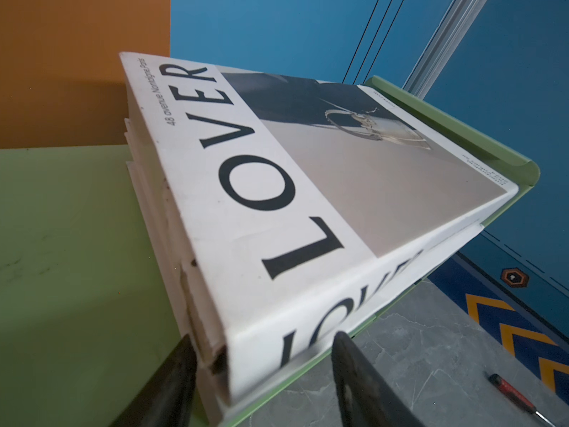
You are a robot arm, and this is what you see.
### Tell me the distance between the camera and the surface at (265,68).
12.6 inches.

### What's the as-the-crow-flies distance from the surface at (329,391) to the surface at (188,153)?
16.4 inches.

### Depth of the surface at (426,265) from the viewer?
6.1 inches.

### Estimate depth: the surface at (286,283).
2.8 inches.

### Tell me the distance from the viewpoint to the surface at (329,391).
15.0 inches.

### The surface at (43,283) is less than 9.9 inches from camera, true? Answer yes or no.
Yes.

### I need the actual distance from the surface at (265,68) to the surface at (426,265), not the on-screen one.
11.5 inches.

